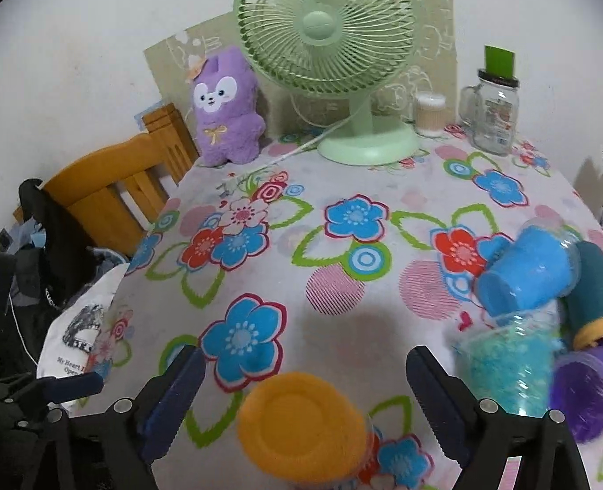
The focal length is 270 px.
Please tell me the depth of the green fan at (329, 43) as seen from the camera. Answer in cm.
23.5 cm
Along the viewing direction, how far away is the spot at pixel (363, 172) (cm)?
37.6 cm
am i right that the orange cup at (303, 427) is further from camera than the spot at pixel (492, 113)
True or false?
false
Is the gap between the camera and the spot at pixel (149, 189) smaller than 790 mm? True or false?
true
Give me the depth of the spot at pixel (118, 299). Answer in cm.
30.4 cm
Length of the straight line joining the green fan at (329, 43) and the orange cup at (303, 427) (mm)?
330 mm
